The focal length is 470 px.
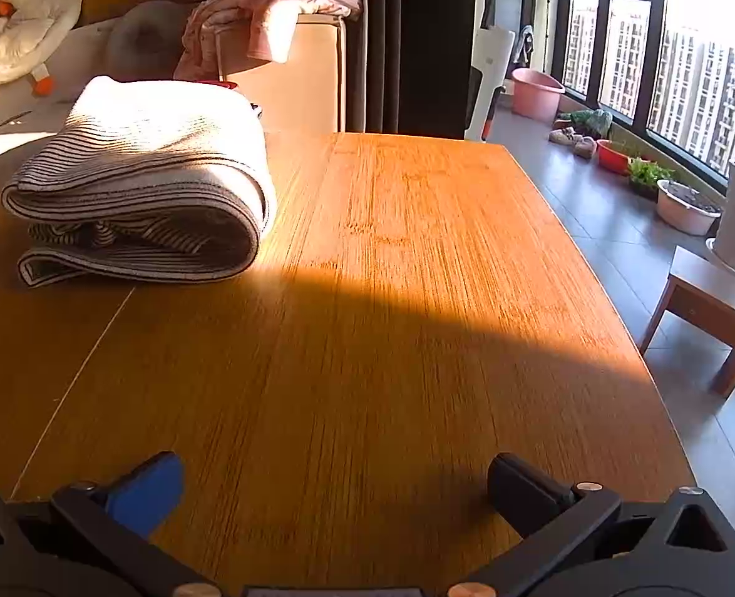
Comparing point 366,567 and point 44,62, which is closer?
point 366,567

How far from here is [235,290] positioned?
0.236 m

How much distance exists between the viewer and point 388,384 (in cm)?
18.7

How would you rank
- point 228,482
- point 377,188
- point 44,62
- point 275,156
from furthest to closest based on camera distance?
point 44,62, point 275,156, point 377,188, point 228,482

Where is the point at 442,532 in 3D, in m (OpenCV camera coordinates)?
(0.025, 0.074, 0.134)

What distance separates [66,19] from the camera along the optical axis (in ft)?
3.837

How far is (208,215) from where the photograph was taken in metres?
0.233

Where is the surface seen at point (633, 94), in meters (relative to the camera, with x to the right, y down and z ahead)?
(1.742, -1.370, 2.484)

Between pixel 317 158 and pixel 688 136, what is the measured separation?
2.581 m

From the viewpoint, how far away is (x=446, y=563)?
0.125 metres

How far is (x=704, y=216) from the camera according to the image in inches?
63.91

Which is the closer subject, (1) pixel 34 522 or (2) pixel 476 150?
(1) pixel 34 522

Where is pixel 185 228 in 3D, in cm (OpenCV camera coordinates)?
(-10.0, -4.1, 24.3)

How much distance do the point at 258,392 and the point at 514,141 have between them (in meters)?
2.669

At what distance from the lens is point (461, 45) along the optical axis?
4.072 ft

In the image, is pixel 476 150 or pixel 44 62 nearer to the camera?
pixel 476 150

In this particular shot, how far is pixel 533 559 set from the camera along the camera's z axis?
61mm

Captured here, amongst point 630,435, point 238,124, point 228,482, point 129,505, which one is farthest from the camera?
point 238,124

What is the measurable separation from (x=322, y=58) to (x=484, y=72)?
102.0 cm

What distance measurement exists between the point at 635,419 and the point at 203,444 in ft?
0.585

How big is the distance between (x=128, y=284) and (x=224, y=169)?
8.4cm

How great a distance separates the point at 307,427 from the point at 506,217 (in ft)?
0.753

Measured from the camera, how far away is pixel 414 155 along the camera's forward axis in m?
0.431
